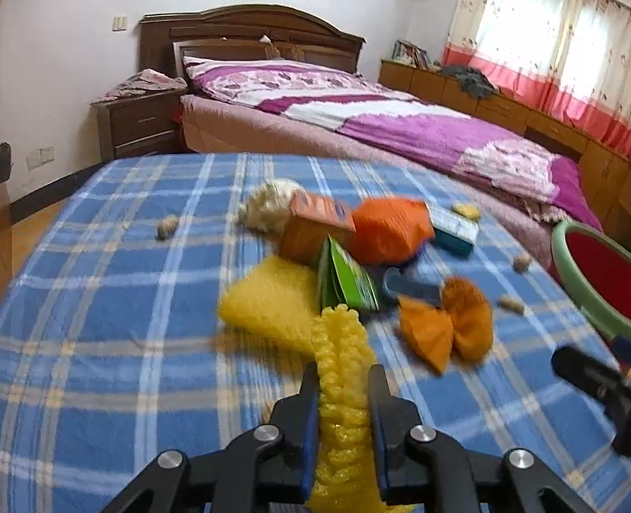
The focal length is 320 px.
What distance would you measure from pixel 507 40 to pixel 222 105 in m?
3.021

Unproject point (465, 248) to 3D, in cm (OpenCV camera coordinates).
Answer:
(15.3, -1.1, 30.3)

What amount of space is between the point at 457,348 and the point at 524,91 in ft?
11.536

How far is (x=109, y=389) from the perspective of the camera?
14.5cm

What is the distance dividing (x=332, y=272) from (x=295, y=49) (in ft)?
8.288

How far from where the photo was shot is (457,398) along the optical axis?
0.169 metres

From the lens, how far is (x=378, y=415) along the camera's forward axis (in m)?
0.083

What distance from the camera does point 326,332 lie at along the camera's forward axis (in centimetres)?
11.9

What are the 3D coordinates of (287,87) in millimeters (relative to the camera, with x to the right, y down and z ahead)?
(-179, -973, 1654)

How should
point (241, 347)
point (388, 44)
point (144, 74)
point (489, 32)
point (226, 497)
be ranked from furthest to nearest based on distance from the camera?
point (388, 44)
point (489, 32)
point (144, 74)
point (241, 347)
point (226, 497)

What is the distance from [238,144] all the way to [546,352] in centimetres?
131.3

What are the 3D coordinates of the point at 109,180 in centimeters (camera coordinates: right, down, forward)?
(-27.6, -10.7, 35.6)

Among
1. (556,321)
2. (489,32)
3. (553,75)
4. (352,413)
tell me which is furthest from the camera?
(489,32)

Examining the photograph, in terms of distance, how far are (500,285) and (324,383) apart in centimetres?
24.7

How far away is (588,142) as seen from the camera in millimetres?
1955

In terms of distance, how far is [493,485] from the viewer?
53 millimetres

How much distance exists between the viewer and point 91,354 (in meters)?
0.161

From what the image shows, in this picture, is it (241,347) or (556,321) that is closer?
(241,347)

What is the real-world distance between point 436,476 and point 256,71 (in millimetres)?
2042

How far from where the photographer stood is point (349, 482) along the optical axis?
84 millimetres

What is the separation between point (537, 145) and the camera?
166.3cm

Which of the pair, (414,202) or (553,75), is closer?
(414,202)

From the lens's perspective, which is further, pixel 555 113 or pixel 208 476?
pixel 555 113
